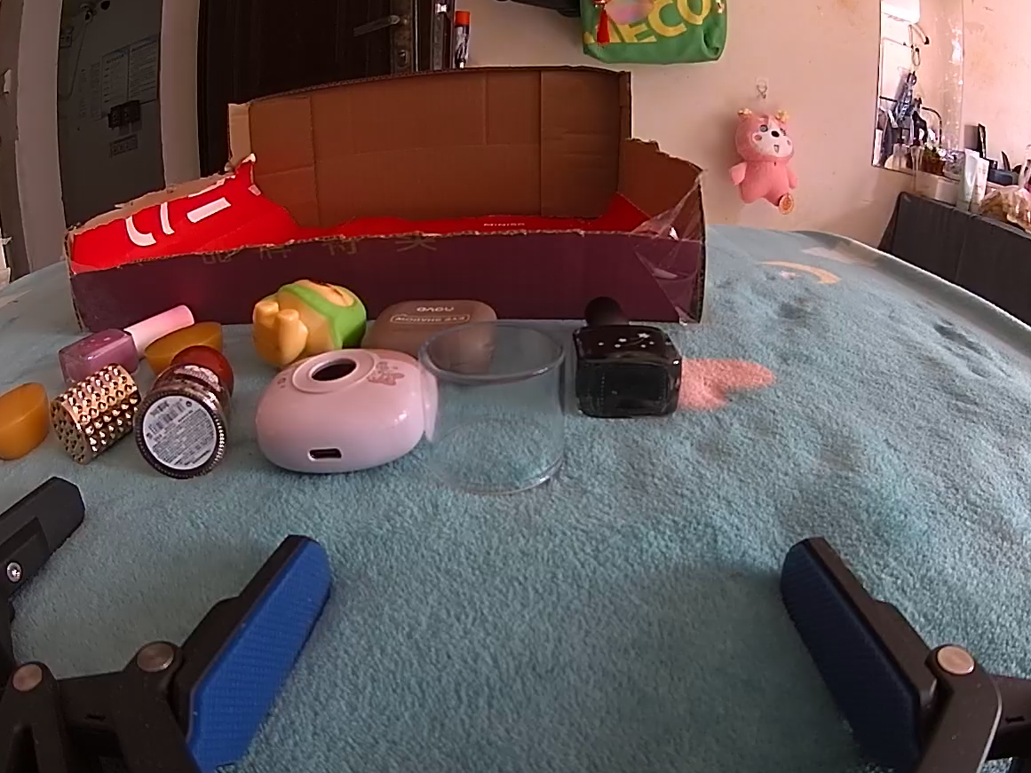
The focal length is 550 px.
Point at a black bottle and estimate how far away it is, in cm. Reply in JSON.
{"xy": [625, 367], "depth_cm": 16.6}
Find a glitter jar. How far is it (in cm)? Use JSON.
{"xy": [181, 419], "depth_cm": 12.8}
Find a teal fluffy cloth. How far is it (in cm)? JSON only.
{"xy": [556, 704], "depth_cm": 8.1}
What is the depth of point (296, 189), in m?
0.45
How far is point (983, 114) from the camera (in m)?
1.04
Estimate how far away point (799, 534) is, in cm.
11.9
